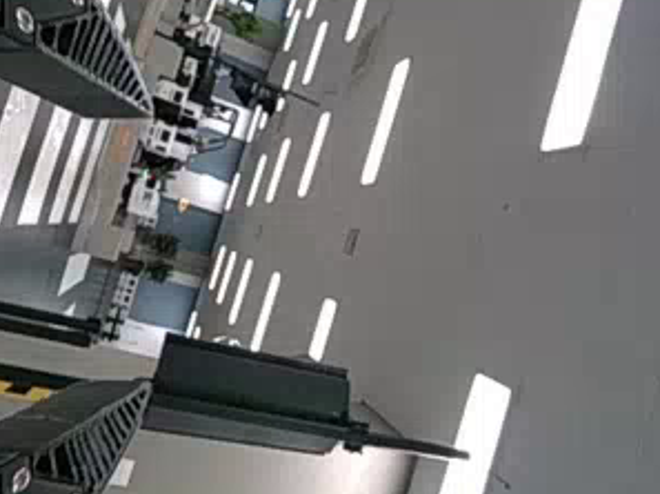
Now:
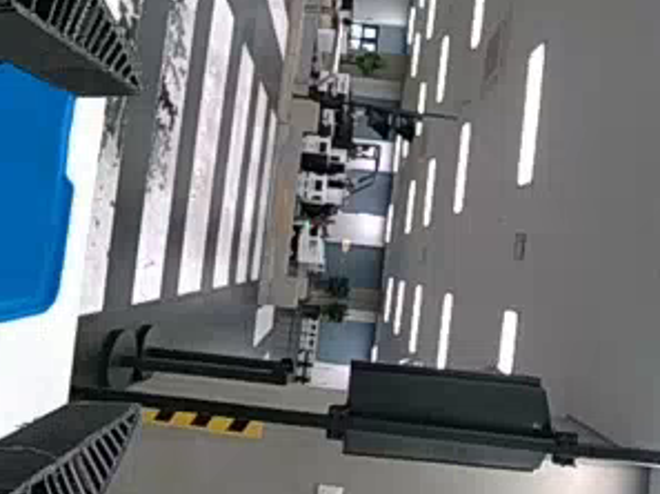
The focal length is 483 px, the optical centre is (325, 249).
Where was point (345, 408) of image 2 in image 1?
[151, 382]
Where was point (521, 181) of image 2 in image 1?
[364, 180]
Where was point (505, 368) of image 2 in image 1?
[316, 354]
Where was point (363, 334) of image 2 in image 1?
[184, 298]
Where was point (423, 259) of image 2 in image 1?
[259, 234]
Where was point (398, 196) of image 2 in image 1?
[247, 167]
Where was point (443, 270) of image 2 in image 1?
[276, 249]
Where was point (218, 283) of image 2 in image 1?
[25, 220]
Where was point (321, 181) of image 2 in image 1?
[169, 132]
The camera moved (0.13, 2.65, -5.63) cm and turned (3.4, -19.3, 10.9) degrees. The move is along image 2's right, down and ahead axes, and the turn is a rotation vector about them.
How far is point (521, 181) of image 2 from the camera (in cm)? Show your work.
Match in image 1: (364, 180)
Lens distortion: small
Without the rotation = (364, 180) rotated by (-3.4, 19.3, -10.9) degrees = (524, 182)
Disparity in x = 524 − 521 = 3 px, too small to triangulate
Depth by eye ≈ 435.5 cm
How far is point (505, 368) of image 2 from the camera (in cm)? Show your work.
Match in image 1: (316, 354)
Lens distortion: small
Without the rotation = (316, 354) rotated by (-3.4, 19.3, -10.9) degrees = (509, 375)
Disparity in y = 375 − 368 = 7 px, too small to triangulate
Depth by eye ≈ 421.6 cm
